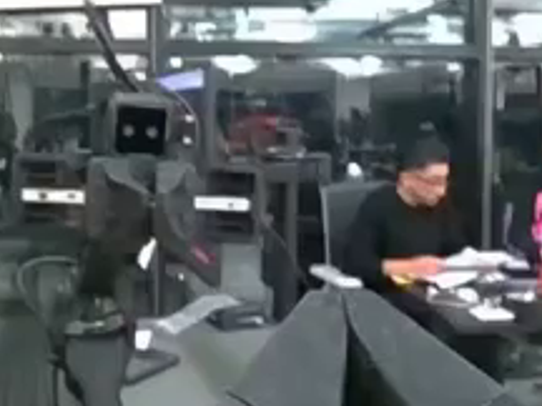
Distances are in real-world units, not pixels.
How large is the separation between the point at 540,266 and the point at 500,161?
4.433 feet

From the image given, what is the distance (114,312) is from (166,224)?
1.124ft

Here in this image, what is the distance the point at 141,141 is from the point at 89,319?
1.034ft

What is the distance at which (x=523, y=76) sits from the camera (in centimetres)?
411.0

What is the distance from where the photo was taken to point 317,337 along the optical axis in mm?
90

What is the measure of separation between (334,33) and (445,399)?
3975 mm

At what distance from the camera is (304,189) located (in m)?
3.627

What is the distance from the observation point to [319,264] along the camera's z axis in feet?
11.434

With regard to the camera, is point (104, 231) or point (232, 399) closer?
point (232, 399)

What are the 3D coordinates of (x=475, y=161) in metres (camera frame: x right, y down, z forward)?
(1.022, -0.207, 4.062)

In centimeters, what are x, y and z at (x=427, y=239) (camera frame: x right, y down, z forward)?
(64.0, 14.8, 332.4)

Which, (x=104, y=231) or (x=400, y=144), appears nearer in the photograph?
(x=104, y=231)

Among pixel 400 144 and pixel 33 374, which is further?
pixel 400 144

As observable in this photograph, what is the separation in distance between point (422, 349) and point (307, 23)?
393.5 cm

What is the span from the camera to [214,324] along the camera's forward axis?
64.69 inches

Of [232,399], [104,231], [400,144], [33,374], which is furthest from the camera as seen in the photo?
[400,144]

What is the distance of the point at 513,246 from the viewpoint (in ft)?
11.764

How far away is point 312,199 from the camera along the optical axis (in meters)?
3.612

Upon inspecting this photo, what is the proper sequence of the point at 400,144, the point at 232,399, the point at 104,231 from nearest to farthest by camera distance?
the point at 232,399
the point at 104,231
the point at 400,144

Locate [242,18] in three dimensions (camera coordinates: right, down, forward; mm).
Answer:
(-136, -876, 3854)

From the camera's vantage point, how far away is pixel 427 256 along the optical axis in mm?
3322

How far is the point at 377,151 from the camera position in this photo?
13.249ft
